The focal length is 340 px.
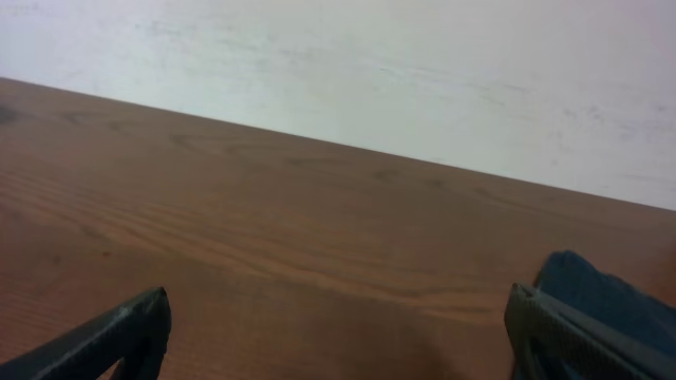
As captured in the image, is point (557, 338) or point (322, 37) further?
point (322, 37)

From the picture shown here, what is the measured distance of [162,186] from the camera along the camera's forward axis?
1.397 ft

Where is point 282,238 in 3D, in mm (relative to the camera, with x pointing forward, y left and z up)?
(376, 57, -54)

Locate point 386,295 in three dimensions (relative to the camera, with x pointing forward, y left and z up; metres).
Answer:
(0.328, -0.049, -0.102)

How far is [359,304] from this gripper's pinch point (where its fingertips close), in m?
0.231

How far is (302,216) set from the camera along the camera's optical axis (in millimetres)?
413

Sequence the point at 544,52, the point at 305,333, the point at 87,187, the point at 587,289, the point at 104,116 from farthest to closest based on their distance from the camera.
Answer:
the point at 104,116, the point at 544,52, the point at 87,187, the point at 587,289, the point at 305,333

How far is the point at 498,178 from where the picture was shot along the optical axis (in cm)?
58.7

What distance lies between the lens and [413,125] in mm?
583

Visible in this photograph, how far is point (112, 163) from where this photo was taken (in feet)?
1.493

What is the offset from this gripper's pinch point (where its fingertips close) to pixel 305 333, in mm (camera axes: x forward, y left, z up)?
(185, 24, -83)

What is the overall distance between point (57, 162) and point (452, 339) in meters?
0.510

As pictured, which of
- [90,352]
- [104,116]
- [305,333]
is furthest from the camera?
[104,116]

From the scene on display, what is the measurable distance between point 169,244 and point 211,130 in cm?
29.6

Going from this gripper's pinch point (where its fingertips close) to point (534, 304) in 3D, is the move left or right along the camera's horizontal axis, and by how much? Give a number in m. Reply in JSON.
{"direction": "right", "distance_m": 0.048}

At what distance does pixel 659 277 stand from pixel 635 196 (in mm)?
219

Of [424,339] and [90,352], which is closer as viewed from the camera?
[90,352]

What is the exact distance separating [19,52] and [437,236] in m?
0.813

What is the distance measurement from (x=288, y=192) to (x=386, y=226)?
0.134 metres

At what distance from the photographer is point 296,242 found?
1.226 ft

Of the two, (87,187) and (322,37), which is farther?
(322,37)

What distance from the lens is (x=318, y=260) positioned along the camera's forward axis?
354 mm

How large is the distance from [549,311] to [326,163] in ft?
1.563

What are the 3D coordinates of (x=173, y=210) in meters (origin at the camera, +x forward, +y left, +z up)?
(0.388, 0.183, -0.025)

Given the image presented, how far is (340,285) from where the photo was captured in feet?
1.078

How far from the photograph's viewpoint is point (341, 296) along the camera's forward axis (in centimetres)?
31.9

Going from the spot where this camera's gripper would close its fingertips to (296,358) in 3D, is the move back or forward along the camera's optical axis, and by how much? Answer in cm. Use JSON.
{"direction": "forward", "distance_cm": 16.5}
